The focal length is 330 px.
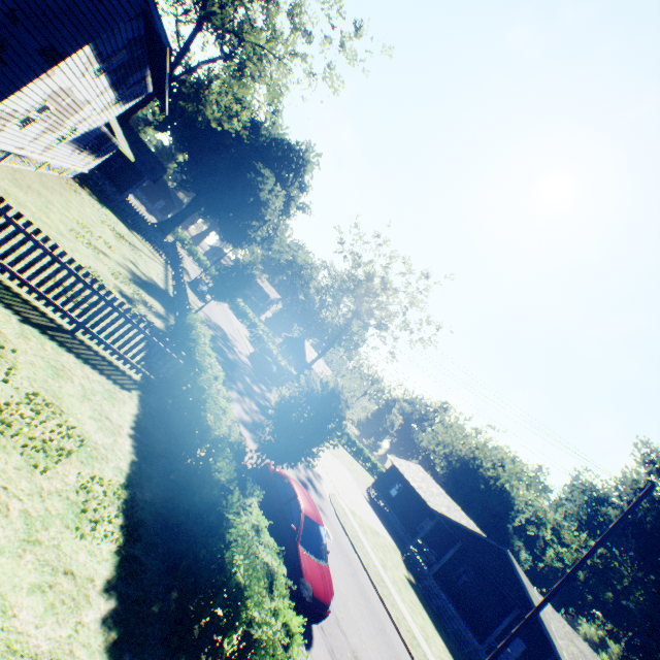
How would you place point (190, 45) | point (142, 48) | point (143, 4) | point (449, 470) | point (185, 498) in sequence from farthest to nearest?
point (449, 470) → point (190, 45) → point (142, 48) → point (143, 4) → point (185, 498)

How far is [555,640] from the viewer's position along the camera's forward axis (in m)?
21.4

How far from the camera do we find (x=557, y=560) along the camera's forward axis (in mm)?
50469

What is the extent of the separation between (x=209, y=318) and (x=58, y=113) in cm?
2093

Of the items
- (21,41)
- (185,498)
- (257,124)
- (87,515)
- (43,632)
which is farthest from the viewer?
(257,124)

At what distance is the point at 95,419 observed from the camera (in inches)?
308

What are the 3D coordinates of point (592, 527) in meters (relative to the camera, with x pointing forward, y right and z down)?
(39.81, 31.66, 23.83)

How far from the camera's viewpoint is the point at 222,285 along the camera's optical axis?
2600cm

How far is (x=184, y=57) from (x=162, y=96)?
16.6 metres

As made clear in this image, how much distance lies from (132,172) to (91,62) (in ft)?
84.6

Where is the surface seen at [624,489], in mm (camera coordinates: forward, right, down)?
(42031, 37500, 20293)

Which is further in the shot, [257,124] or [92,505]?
[257,124]

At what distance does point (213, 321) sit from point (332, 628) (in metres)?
28.5

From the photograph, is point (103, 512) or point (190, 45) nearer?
point (103, 512)

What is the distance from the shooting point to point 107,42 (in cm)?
1127

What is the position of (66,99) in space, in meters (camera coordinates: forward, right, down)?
(13.00, -10.38, -9.08)

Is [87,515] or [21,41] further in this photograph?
[21,41]

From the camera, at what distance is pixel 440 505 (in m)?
34.2

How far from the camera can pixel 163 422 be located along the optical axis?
1006cm

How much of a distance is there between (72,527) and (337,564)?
39.0 feet

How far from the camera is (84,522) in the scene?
5609 mm

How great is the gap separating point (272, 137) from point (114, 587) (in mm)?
57745

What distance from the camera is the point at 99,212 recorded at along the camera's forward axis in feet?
82.1
